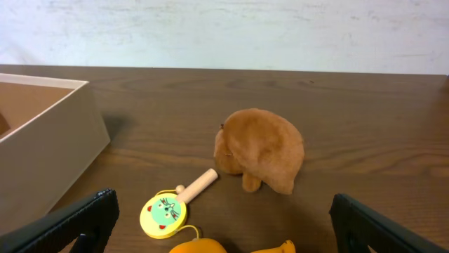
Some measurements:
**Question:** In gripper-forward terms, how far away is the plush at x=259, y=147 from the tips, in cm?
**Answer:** 14.2

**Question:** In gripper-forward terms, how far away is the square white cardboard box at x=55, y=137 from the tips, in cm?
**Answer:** 15.0

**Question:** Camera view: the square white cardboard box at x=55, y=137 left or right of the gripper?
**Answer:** left

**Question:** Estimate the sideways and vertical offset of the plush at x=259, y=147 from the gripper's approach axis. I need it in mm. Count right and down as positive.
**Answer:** (39, 53)

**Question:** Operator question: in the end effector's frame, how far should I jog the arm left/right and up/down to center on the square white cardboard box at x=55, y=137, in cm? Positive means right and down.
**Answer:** (-18.7, 4.5)

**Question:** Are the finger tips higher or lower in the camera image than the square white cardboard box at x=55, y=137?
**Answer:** lower

